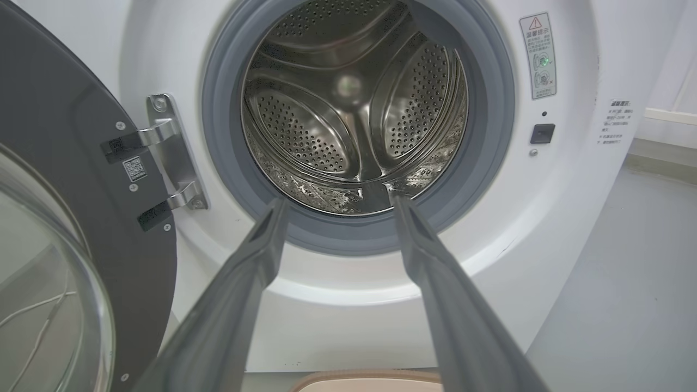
> How far into the scene is the drum located at column 354, row 103, counting from the camera?
65.6 centimetres
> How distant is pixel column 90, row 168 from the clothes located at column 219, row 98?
Clothes not visible
